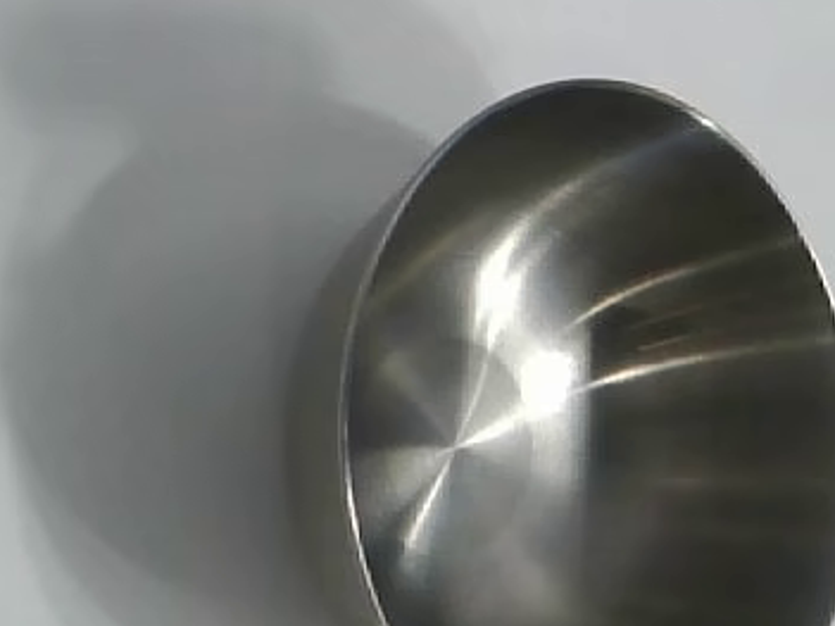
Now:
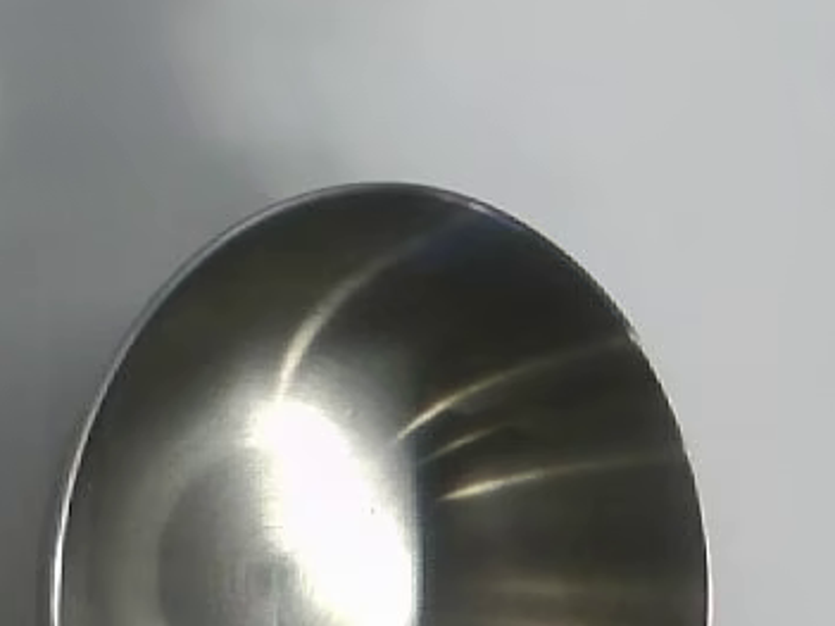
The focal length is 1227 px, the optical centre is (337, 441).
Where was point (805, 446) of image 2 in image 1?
hidden
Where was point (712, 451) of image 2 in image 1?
hidden
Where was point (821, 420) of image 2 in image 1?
hidden
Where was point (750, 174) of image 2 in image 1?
[753, 89]
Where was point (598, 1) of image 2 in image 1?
out of view
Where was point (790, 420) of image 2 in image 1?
hidden
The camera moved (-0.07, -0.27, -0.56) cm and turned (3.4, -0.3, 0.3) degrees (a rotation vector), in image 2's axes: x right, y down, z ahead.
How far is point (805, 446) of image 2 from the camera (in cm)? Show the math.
Match in image 1: hidden, so can't triangulate
Depth by eye ≈ 56.8 cm
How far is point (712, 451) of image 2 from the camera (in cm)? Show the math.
Match in image 1: hidden, so can't triangulate
Depth by eye ≈ 53.3 cm
